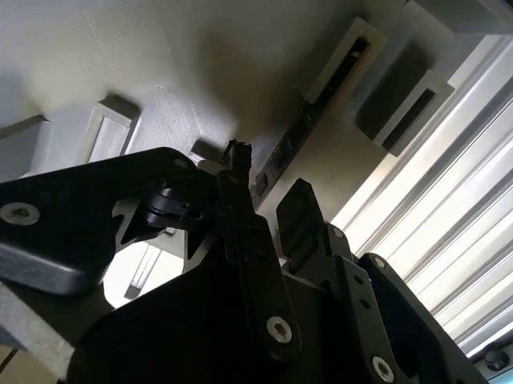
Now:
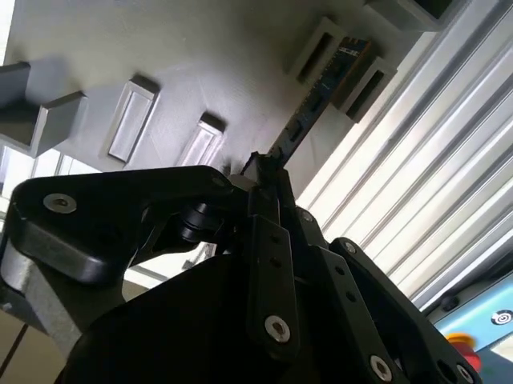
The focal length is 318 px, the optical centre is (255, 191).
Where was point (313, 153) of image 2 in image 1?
[335, 189]
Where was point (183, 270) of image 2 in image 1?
hidden
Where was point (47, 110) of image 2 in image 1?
out of view
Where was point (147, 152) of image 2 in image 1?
hidden
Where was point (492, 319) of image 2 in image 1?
out of view
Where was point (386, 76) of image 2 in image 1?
[439, 96]
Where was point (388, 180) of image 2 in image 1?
[426, 219]
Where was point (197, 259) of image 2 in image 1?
hidden
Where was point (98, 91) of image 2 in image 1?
[62, 115]
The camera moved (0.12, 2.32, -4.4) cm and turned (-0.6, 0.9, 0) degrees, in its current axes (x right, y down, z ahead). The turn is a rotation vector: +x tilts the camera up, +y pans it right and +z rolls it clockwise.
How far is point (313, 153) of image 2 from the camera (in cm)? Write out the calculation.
Same point in image 1: (335, 189)
Lens distortion: small
Without the rotation = (335, 189) rotated by (0.6, -0.9, 0) degrees = (330, 186)
Parallax in y = 186 - 153 = 33 px
Pixels from centre = 186 - 191 = -5 px
Depth = (focal length × move down - pixels from centre × move ahead) / parallax = (318 × 2.32 - (-5) × (-4.4)) / 33 = (737.76 - 22) / 33 = 715.76 / 33 = 21.7 cm
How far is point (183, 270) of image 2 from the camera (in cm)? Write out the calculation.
Same point in image 1: hidden, so can't triangulate
Estimated depth ≈ 27.7 cm
